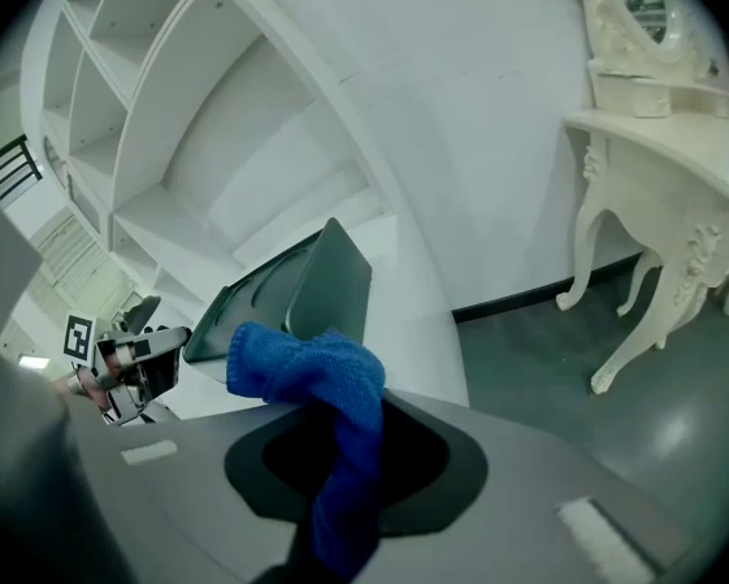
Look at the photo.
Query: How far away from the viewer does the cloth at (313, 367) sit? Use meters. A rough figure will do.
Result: It's about 0.09 meters away.
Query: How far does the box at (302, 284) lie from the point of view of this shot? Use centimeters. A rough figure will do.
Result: The camera is 13 centimeters from the box at (302, 284).
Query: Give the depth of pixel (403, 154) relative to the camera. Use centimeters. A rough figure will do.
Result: It's 44 centimeters away.
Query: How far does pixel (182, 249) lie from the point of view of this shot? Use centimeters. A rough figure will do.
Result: Close to 55 centimeters.
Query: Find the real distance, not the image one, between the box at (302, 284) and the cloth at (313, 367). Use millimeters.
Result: The distance is about 66 millimeters.
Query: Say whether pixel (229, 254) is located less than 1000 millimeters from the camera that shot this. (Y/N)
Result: Y.
